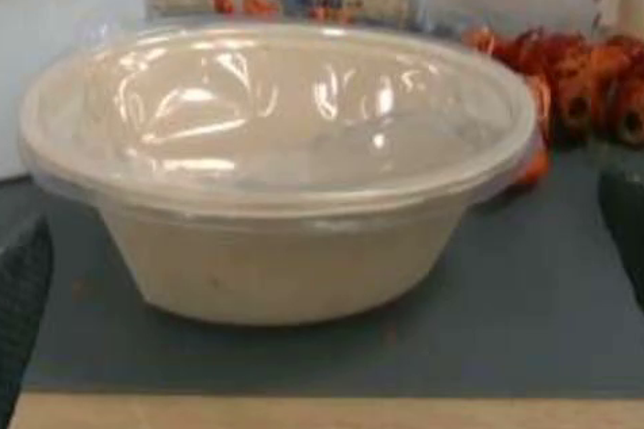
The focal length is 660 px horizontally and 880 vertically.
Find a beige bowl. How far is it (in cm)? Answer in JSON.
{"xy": [227, 225], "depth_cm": 20.1}
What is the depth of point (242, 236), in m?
0.221
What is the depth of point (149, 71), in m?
0.307
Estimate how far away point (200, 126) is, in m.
0.309
